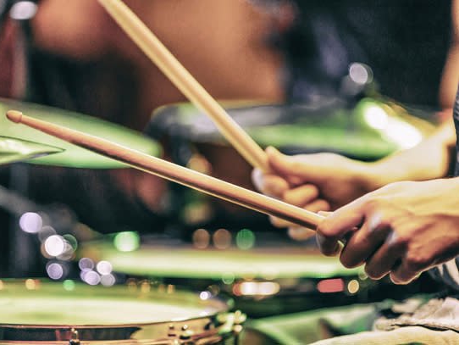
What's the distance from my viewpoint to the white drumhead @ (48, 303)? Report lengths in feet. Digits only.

3.8

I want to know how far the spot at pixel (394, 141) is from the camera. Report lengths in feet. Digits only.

5.4

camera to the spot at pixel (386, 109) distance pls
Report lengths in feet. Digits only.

5.6

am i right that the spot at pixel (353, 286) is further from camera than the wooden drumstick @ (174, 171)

Yep

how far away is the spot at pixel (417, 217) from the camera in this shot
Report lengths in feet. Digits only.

3.1

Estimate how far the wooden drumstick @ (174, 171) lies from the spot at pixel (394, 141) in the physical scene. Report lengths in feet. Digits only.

2.5

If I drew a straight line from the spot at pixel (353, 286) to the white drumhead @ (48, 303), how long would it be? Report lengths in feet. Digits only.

1.6

